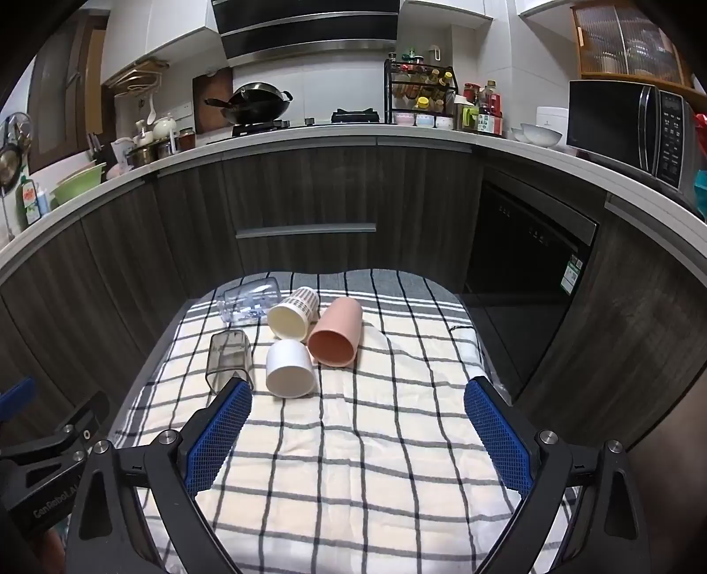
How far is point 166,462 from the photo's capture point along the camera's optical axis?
5.3cm

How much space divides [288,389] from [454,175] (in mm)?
937

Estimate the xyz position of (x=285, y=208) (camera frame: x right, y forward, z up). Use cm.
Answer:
(-28.3, 98.9, 37.1)

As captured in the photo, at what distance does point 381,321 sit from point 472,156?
2.583 ft

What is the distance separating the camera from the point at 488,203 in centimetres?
86.3

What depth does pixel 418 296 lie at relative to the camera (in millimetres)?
558

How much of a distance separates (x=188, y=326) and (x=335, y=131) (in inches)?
30.00

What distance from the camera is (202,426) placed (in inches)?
2.87

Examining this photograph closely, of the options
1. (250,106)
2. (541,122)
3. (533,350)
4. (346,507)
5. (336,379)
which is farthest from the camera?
(250,106)

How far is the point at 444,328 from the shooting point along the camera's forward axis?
0.48m

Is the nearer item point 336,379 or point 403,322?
point 336,379

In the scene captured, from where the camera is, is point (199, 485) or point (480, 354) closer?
point (199, 485)

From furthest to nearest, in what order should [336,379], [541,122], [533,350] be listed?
[541,122], [533,350], [336,379]

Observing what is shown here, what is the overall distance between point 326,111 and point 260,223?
77.7cm

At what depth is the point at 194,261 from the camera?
1113 millimetres

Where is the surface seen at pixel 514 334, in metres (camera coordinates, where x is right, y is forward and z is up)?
(0.483, 0.738, -0.093)

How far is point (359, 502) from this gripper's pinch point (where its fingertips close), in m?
0.22

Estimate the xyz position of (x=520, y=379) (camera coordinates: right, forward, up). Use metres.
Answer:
(0.485, 0.687, -0.227)

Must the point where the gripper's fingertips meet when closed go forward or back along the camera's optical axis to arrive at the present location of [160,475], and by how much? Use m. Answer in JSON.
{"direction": "back", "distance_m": 0.081}

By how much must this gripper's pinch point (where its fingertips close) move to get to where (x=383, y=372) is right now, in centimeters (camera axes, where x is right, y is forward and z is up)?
(3.7, 27.3, -6.8)

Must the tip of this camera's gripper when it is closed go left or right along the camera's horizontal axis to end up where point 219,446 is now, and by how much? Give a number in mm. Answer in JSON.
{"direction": "left", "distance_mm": 50}

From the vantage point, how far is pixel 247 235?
3.436ft

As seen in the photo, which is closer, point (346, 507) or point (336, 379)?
point (346, 507)

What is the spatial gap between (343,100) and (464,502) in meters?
1.63

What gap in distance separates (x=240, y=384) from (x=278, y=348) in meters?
0.27

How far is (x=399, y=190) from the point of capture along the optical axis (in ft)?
3.12

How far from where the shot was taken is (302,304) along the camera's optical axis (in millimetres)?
450
